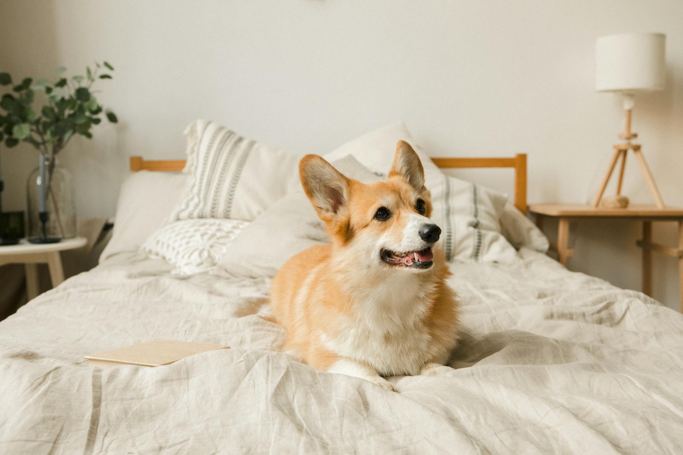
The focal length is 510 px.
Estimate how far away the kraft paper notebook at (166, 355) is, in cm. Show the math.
Edge pixels: (99, 367), (228, 346)
Actual span ≈ 25.5 cm
Apparent span = √((228 - 99)² + (367 - 346)²) = 131 px
Depth = focal length × actual span / apparent span = 510 × 25.5 / 131 = 99.3 cm
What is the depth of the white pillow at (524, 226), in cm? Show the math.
Edge pixels: (503, 209), (546, 252)
Actual span ≈ 30.3 cm
Apparent span = √((546 - 503)² + (252 - 209)²) = 61 px
Depth = focal length × actual span / apparent span = 510 × 30.3 / 61 = 253.3 cm
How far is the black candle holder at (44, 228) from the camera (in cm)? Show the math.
Edge pixels: (27, 238), (61, 238)
Actual span ≈ 17.1 cm
Apparent span = 61 - 27 = 34 px
Depth = focal length × actual span / apparent span = 510 × 17.1 / 34 = 256.5 cm
